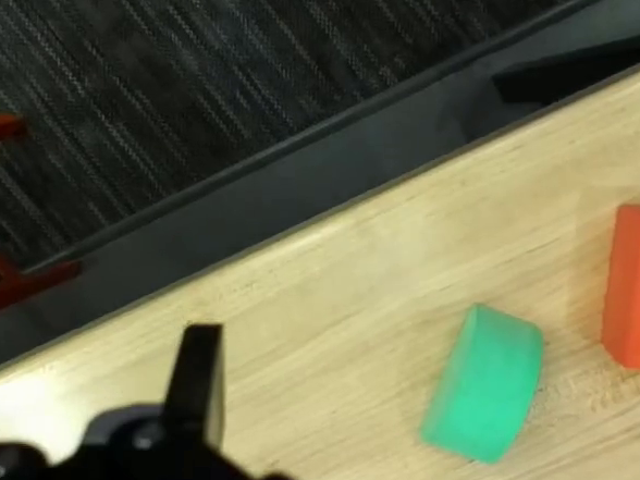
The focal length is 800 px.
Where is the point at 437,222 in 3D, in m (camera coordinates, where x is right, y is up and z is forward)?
(0.061, 0.009, 0.419)

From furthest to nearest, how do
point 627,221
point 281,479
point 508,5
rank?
1. point 508,5
2. point 627,221
3. point 281,479

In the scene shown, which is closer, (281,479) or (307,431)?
(281,479)

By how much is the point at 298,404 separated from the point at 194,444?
1.089ft

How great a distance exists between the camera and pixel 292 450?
443mm

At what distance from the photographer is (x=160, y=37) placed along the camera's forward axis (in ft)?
4.591

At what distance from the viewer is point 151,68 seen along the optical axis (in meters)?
1.407

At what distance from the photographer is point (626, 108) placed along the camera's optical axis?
0.405 m

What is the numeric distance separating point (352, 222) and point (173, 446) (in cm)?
31.5

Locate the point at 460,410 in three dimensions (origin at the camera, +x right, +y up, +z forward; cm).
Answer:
(6.9, -8.4, 39.2)

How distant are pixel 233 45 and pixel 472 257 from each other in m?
1.062

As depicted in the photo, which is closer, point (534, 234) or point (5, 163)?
point (534, 234)

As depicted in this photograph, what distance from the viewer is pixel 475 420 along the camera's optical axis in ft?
1.288

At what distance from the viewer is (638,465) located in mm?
436

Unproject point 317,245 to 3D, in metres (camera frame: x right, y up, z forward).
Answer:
(-0.002, -0.003, 0.423)

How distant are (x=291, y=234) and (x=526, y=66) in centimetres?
84.3

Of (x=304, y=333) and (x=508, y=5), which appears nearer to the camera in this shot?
(x=304, y=333)

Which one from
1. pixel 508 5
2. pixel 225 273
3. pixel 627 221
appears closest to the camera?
pixel 627 221

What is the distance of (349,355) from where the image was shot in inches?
17.02

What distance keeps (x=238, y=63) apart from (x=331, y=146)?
218 mm

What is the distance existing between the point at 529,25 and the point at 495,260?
1035 millimetres

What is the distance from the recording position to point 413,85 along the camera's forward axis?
1.373 metres

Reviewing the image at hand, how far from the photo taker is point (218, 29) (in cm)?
139.5
